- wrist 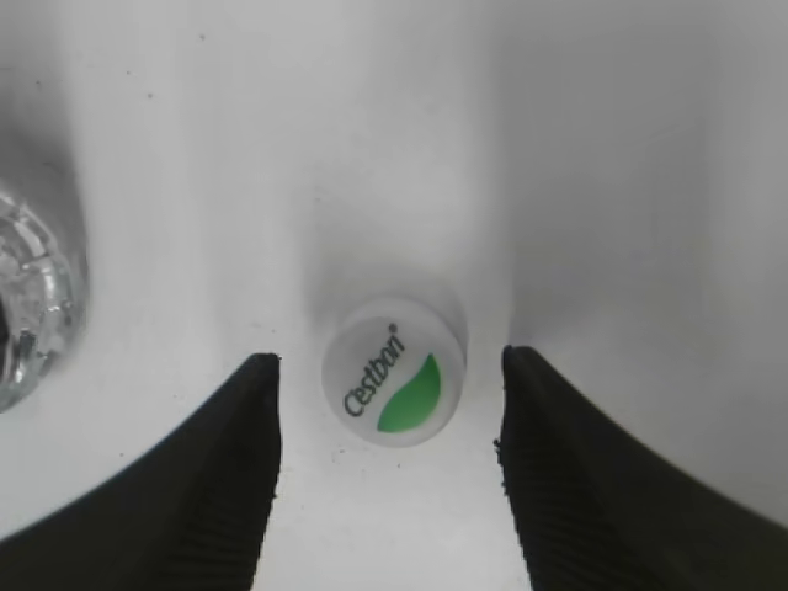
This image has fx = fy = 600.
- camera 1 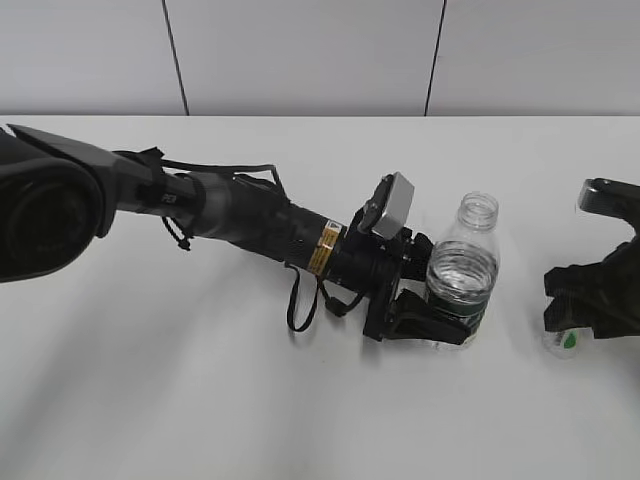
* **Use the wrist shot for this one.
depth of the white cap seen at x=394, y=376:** 0.13 meters
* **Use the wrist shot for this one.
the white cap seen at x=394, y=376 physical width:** 0.03 meters
